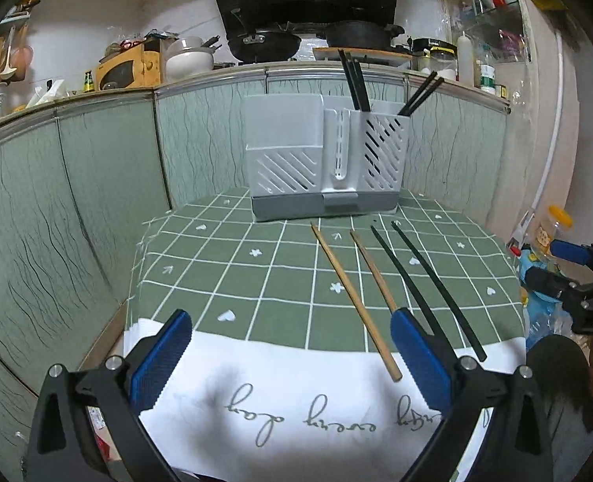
front-most of the spot at (109,129), the spot at (376,241): the spot at (376,241)
which farther the spot at (410,231) vs the spot at (188,262): the spot at (410,231)
farther one between the spot at (327,377) and the spot at (383,154): the spot at (383,154)
sensor-to-spot at (370,155) distance: 32.5 centimetres
